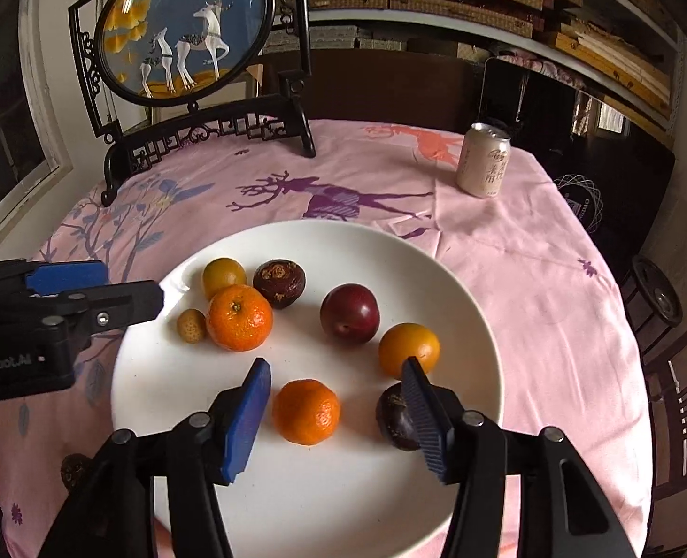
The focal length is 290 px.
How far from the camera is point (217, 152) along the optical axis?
447 millimetres

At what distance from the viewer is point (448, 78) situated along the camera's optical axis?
78.6 centimetres

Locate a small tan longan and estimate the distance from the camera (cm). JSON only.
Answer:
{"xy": [192, 326], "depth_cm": 18.0}

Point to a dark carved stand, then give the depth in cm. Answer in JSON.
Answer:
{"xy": [201, 125], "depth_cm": 39.9}

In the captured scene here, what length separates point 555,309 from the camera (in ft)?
0.703

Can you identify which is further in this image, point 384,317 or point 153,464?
point 384,317

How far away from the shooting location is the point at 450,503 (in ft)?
0.341

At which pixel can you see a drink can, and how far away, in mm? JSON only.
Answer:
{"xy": [484, 160], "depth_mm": 304}

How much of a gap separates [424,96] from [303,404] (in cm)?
106.7

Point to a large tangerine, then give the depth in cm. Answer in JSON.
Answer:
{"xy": [240, 317], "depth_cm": 17.1}

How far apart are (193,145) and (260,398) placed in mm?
556

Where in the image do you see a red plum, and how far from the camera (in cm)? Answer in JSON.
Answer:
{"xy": [349, 314], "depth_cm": 17.4}

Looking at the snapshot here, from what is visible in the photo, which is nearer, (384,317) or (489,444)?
(489,444)

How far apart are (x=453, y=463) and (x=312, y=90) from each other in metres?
1.186

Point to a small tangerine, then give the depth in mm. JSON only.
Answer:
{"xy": [307, 411], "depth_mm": 135}

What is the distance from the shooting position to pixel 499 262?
251 mm

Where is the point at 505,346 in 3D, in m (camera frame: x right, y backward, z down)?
(0.126, -0.195, 0.051)

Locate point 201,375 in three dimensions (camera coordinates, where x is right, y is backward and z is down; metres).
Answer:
(-0.100, -0.177, 0.067)

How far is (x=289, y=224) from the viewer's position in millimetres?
241

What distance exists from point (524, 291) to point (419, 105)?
92.2 centimetres

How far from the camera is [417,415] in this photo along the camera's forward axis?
0.093 m

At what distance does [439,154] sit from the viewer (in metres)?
0.427

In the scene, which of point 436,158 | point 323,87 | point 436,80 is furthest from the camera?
point 323,87
